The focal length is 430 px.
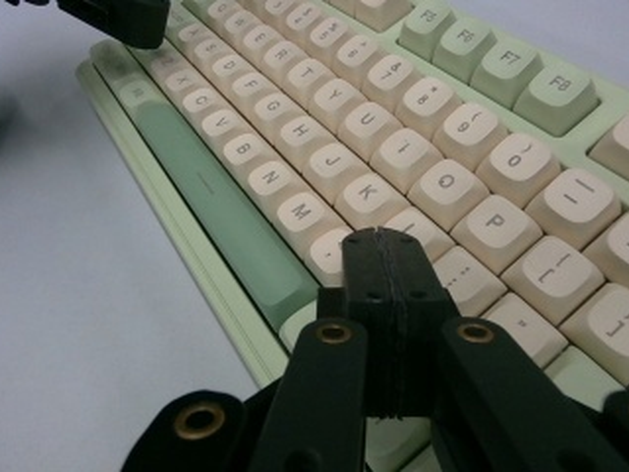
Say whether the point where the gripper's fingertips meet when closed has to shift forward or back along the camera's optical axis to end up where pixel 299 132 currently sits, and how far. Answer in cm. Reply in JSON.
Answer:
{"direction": "forward", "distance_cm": 3.9}

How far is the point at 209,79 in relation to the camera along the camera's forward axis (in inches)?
7.50

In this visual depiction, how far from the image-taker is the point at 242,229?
0.450 feet

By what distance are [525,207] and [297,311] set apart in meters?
0.070

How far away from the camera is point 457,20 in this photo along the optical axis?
0.489ft

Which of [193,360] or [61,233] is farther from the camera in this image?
[61,233]

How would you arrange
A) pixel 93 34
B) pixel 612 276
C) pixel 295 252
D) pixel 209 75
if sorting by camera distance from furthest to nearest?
1. pixel 93 34
2. pixel 209 75
3. pixel 295 252
4. pixel 612 276

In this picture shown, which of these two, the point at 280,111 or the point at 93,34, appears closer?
the point at 280,111

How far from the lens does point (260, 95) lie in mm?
168

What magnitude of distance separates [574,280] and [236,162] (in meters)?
0.110

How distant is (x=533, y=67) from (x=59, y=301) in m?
0.194

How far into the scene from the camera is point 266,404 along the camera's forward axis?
0.063 m

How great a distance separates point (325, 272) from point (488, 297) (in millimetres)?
44

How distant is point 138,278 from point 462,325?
5.52 inches

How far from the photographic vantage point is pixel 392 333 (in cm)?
7.3

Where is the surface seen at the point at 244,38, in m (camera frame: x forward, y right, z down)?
(0.191, -0.031, -0.088)

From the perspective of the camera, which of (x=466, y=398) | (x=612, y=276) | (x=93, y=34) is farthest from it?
(x=93, y=34)

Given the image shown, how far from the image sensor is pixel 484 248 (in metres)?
0.112

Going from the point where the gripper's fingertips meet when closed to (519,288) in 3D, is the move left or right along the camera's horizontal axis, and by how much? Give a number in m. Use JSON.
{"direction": "right", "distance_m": 0.037}

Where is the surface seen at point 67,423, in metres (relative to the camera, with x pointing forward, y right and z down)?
(0.147, -0.082, 0.063)

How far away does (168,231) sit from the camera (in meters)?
0.158

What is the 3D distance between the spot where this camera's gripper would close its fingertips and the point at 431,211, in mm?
26

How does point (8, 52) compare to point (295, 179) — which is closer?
point (295, 179)

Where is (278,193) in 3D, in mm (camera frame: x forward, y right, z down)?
(139, -12, -14)

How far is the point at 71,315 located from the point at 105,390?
1.49 inches

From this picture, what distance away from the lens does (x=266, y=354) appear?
11.8 cm

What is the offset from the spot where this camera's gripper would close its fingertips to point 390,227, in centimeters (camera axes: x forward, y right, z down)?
(1.0, 0.6, -0.9)
